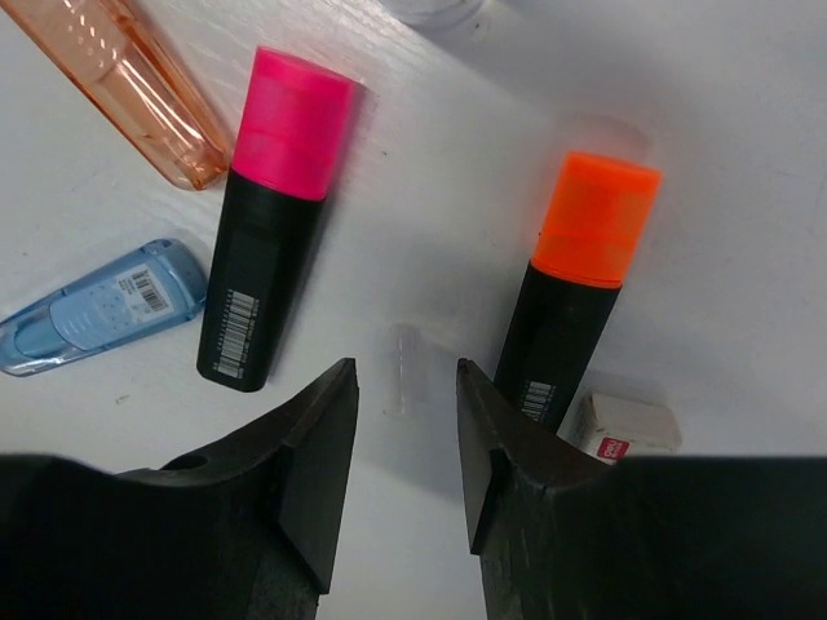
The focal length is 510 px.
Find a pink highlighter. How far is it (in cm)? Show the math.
Pixel: (273, 220)
Endpoints: (221, 213), (315, 234)
Apparent size = √((315 - 221)² + (234 - 213)²) = 96 px
Real size ≈ 2.7 cm
Depth = focal length × real size / apparent size = 510 × 2.7 / 96 = 14.3 cm
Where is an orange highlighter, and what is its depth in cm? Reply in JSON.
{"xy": [575, 286], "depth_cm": 14.1}
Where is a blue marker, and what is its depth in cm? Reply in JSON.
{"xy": [105, 304], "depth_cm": 15.7}
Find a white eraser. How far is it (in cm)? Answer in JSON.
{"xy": [627, 424], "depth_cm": 16.1}
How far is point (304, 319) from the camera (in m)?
0.169
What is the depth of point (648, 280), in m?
0.155
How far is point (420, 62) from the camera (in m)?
0.135
